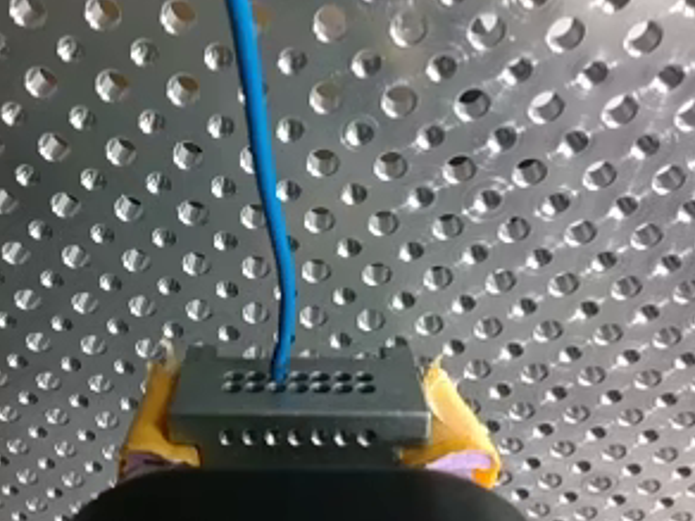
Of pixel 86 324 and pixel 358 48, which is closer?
pixel 358 48

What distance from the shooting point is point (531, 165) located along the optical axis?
21.7cm

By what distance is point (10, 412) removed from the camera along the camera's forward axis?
0.28m

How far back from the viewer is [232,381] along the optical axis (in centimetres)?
12.0

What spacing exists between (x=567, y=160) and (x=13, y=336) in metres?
0.20

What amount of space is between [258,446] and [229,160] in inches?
4.63

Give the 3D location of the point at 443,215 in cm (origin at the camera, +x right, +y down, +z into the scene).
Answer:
(3.0, -1.4, 22.8)

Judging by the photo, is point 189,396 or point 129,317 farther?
point 129,317

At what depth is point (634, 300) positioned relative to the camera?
24.5cm

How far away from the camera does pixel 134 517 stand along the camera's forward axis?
0.239 feet

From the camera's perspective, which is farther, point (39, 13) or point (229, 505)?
point (39, 13)

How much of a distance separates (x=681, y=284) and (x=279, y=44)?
152mm

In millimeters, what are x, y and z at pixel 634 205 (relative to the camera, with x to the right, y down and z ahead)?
(86, -16, 225)

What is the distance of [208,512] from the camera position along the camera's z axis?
73mm

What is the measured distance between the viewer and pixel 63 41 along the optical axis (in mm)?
191

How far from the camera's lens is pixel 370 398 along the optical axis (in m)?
0.12

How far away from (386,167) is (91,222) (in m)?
0.10
